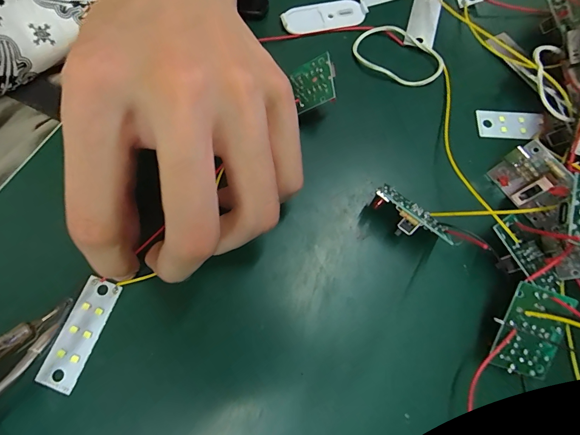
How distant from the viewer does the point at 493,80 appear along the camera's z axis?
0.20 meters

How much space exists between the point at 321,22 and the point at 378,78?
49 millimetres

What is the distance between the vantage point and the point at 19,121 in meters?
0.26

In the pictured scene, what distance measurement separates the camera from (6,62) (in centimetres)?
22.6

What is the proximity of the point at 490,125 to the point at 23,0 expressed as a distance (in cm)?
32.2

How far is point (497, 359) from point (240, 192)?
0.401ft

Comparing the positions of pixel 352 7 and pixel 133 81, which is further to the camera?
pixel 352 7

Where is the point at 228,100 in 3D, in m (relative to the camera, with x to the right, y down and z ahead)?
(-0.021, -0.040, 0.114)

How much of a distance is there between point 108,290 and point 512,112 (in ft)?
0.73

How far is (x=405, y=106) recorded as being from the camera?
0.627 ft

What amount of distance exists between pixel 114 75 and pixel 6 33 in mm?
212

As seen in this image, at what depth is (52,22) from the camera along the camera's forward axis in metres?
0.25

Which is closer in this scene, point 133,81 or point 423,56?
point 133,81

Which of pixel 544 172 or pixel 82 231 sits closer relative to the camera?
pixel 82 231

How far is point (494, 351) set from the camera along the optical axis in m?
0.14

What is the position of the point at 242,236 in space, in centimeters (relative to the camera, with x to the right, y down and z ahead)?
(-1.8, 0.7, 12.6)

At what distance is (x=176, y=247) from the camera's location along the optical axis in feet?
0.34

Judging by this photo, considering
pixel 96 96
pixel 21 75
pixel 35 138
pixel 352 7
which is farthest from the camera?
pixel 35 138

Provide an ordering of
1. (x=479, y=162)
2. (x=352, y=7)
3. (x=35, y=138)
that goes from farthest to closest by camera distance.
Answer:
(x=35, y=138) → (x=352, y=7) → (x=479, y=162)

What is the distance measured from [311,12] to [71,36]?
0.638ft

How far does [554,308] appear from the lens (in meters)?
0.14

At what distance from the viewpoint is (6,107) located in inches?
10.02

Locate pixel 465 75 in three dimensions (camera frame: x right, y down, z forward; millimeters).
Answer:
(98, -81, 200)
